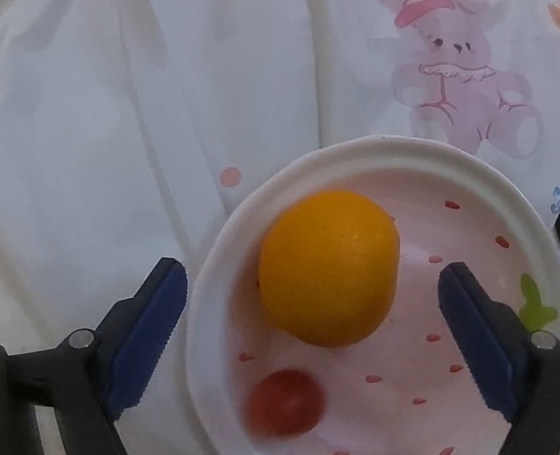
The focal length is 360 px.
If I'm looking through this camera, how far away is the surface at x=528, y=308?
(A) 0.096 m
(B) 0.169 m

(B) 0.169 m

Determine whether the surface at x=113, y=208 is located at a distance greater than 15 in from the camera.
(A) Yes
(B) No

(B) No

